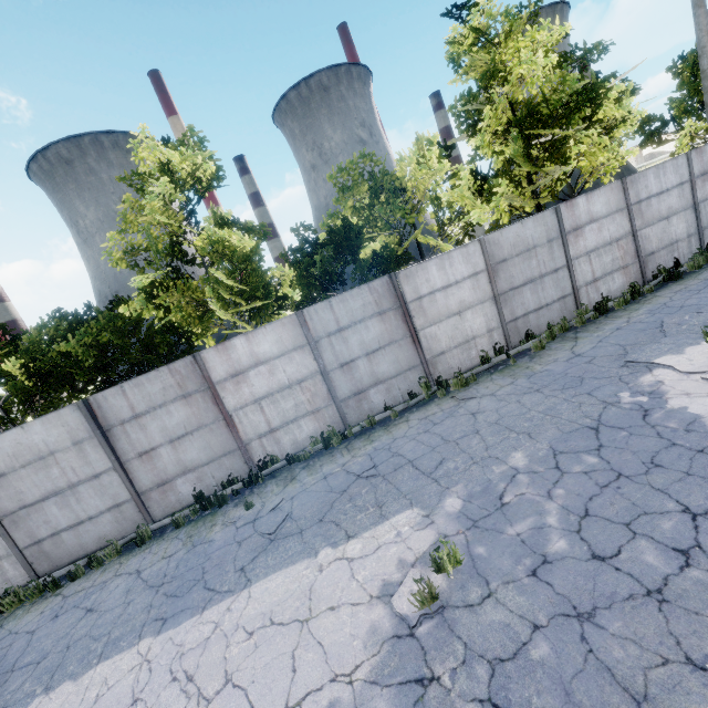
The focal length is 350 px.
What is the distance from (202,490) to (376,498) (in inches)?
214

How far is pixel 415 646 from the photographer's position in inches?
158

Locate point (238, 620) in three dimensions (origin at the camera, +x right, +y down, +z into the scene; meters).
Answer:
(-1.74, 4.01, 5.34)

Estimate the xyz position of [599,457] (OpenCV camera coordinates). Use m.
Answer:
(3.92, 1.65, 5.66)

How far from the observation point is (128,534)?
9336 millimetres

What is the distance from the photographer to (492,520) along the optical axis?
17.3ft

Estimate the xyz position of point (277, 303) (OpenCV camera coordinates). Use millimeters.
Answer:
(-2754, -1803, 12680)

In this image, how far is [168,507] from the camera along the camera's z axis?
31.2ft

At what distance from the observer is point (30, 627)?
23.5ft

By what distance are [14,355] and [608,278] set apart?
67.0ft

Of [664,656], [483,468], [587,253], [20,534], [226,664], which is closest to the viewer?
[664,656]

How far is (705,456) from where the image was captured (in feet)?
16.2

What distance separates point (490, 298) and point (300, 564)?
8.90m

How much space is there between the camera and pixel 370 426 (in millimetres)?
10109

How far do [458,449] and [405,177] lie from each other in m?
15.8

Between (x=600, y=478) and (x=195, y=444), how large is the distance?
9.04 m

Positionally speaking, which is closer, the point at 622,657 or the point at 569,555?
the point at 622,657

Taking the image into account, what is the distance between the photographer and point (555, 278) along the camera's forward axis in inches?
453

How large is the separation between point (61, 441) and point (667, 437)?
12529 mm

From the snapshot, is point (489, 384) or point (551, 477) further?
point (489, 384)

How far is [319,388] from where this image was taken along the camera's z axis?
1016cm

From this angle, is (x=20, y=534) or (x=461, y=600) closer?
(x=461, y=600)

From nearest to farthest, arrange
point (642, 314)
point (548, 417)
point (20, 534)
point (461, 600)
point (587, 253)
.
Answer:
point (461, 600) < point (548, 417) < point (20, 534) < point (642, 314) < point (587, 253)
